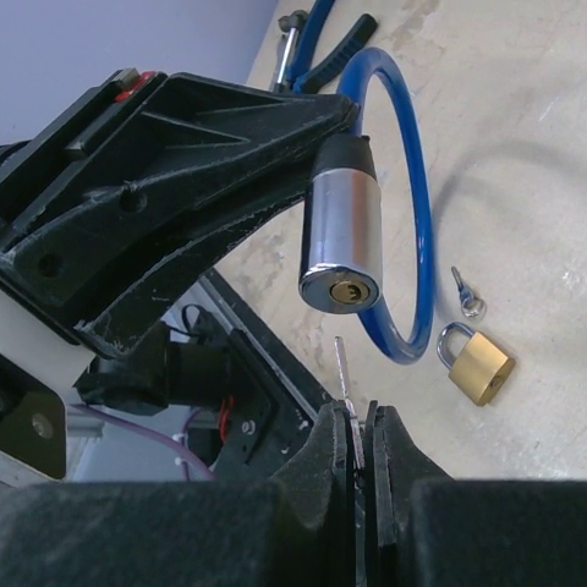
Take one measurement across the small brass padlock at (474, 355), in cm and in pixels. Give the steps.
True size ≈ 3.6 cm
Edge pixels: (453, 382), (488, 339)
Size in pixels = sqrt((488 - 453)^2 + (382 - 339)^2) = 55 px
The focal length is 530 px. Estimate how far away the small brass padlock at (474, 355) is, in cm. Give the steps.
Depth = focal length * true size / size in pixels = 530 * 3.6 / 55 = 34.7 cm
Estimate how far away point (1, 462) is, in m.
0.160
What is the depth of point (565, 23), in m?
0.347
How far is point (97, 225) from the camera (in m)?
0.172
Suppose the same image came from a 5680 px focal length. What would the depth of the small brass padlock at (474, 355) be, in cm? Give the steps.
Depth = focal length * true size / size in pixels = 5680 * 3.6 / 55 = 371.8 cm
